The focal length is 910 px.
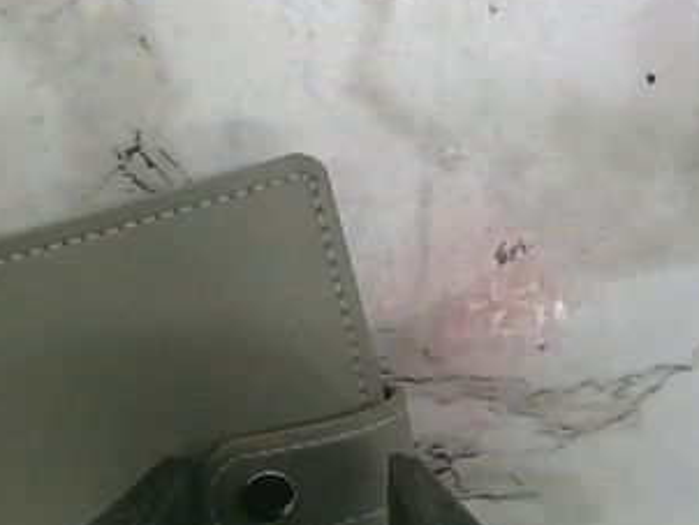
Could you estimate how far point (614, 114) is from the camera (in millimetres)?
176

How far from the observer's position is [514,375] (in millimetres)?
183

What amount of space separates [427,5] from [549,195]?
0.138 ft

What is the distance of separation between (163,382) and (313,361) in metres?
0.025

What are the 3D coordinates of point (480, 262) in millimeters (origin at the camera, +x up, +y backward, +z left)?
(0, -177, -25)

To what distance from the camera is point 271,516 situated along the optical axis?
0.151 meters

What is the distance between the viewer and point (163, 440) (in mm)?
151

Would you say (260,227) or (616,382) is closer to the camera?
(260,227)

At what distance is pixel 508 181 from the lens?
0.573ft

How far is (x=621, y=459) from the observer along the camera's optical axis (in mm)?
191

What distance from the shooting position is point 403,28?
0.166 meters

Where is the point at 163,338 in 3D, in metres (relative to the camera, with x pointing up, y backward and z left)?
(-0.013, -0.148, 0.031)

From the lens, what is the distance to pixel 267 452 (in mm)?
150

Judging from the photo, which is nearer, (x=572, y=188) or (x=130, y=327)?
(x=130, y=327)

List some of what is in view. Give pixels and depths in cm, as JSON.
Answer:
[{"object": "dark round snap", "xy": [267, 496], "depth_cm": 15.0}]

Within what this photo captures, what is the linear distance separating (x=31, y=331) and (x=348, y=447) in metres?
0.056

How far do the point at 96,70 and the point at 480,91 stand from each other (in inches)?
2.68
